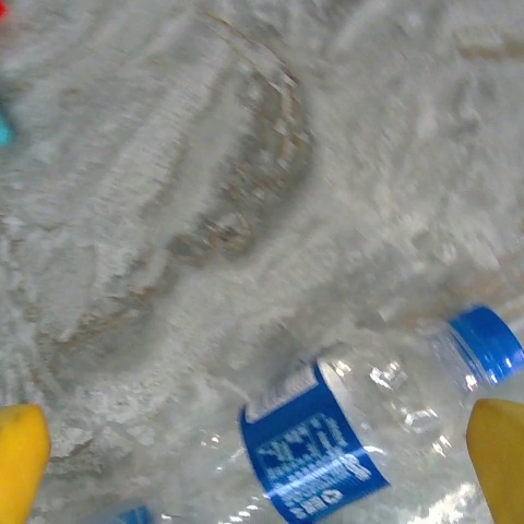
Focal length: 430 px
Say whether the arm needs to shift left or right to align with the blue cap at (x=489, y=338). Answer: Right!
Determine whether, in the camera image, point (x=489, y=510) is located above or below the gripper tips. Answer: Below.
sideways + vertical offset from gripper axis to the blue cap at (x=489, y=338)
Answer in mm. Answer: Right: 90 mm, then down: 25 mm.
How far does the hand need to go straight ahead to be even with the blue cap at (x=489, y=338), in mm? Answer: 66 mm.
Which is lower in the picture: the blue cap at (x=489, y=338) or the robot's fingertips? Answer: The robot's fingertips.
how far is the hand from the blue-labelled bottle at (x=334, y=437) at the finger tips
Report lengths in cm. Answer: About 7.5 cm.
